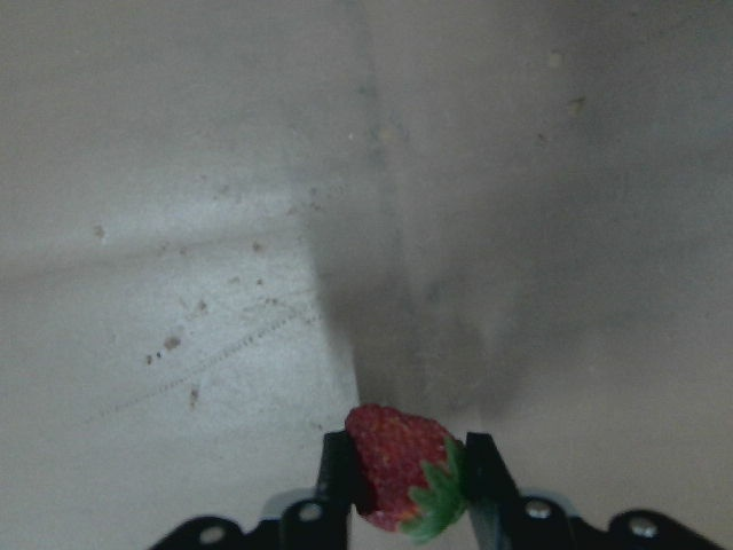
Which has the lower depth value, the surface at (578,438) or the surface at (357,455)? -> surface at (357,455)
How far back from the lens is the surface at (670,400)? [metres] -> 0.171
Can you tell if the surface at (605,64) is more than 0.065 m away from the camera? -> yes
Give the depth of the surface at (257,111) relative to the camera. [metres] -> 0.150
Distance of the surface at (191,390) from the lens? [metres] -> 0.171
distance from camera to the surface at (627,400)? [metres] -> 0.171
